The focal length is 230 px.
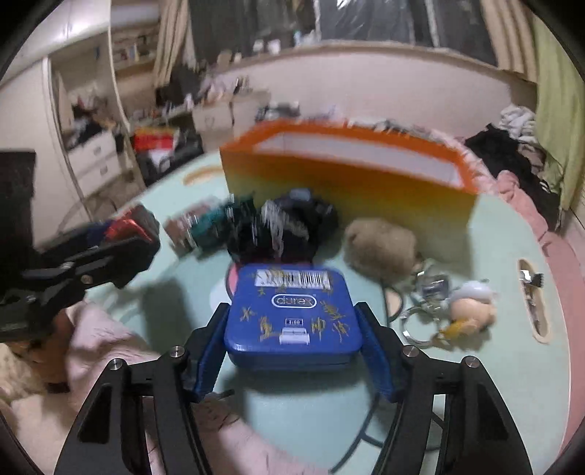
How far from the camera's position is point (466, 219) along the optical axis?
124mm

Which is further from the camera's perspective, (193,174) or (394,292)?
(193,174)

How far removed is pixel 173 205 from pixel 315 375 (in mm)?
268

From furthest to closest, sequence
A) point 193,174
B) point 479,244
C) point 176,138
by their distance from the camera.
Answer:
point 176,138
point 193,174
point 479,244

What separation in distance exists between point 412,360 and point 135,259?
0.137 meters

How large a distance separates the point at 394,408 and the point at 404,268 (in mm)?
88

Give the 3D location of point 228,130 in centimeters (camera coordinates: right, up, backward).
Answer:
(-45.1, 82.6, -138.2)

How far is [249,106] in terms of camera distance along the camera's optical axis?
1.349 meters

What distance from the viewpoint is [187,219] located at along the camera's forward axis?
0.194 metres

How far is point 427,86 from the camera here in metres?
0.849

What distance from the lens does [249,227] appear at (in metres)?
0.157

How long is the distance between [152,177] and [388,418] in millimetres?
1960

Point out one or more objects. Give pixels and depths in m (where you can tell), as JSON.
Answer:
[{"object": "pink quilt", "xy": [110, 346]}, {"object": "brown fur ball", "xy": [380, 244], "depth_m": 0.137}, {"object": "small mirror", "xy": [427, 292]}, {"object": "black patterned pouch", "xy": [292, 227], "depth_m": 0.142}, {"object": "blue tin", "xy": [292, 313], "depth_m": 0.103}]

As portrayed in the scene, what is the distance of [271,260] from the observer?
15.3cm

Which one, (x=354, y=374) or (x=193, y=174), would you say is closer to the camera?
(x=354, y=374)

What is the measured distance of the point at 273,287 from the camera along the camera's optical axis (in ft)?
0.379

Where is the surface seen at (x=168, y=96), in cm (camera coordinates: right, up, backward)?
(-124.4, 152.2, -161.0)

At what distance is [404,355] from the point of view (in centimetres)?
6.7
